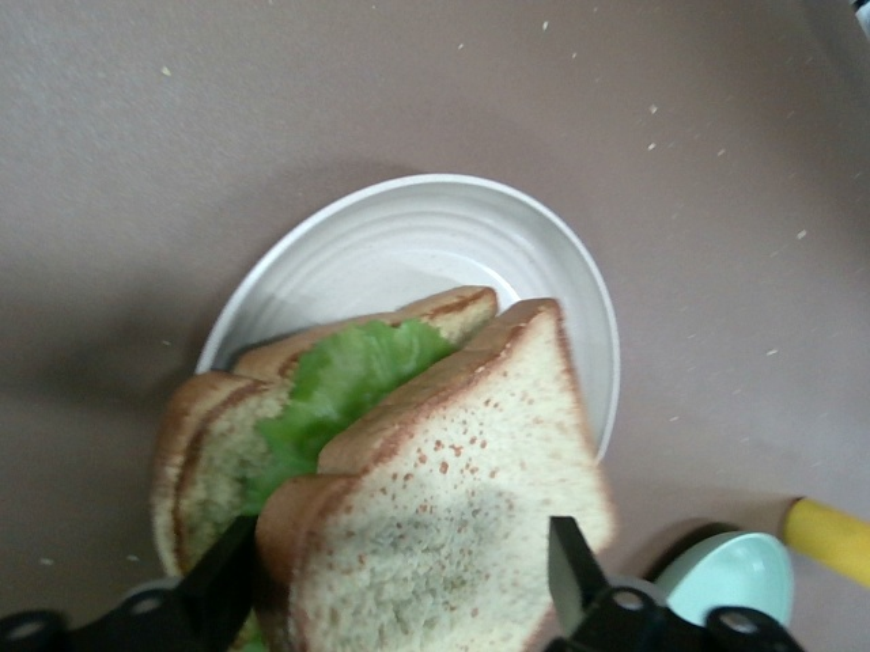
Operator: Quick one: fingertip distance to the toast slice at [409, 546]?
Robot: roughly 1.5 centimetres
